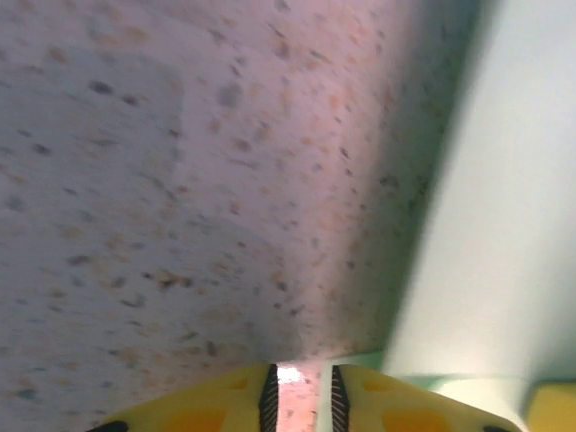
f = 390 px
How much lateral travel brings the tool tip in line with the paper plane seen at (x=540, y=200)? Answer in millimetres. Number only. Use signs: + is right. 73
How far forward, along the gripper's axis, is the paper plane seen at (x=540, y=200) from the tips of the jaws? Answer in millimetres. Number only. 47
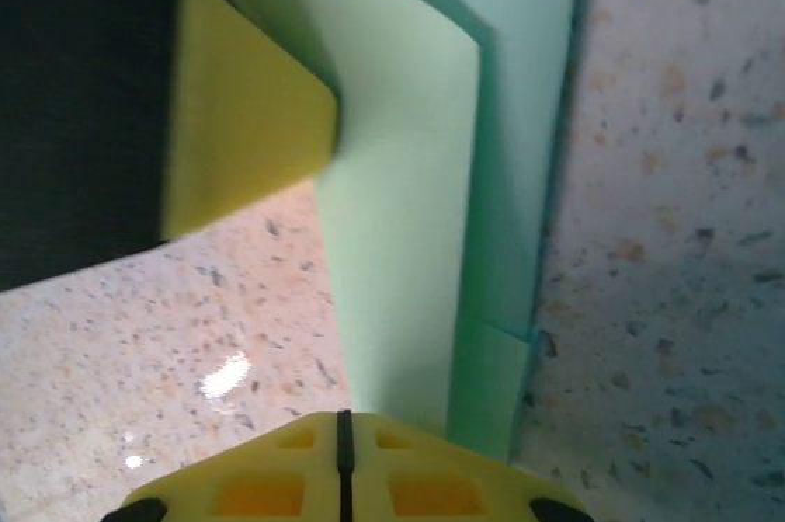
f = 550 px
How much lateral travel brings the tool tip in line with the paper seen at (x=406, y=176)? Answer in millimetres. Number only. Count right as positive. 11
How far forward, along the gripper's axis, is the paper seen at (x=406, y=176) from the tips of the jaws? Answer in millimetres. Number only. 24
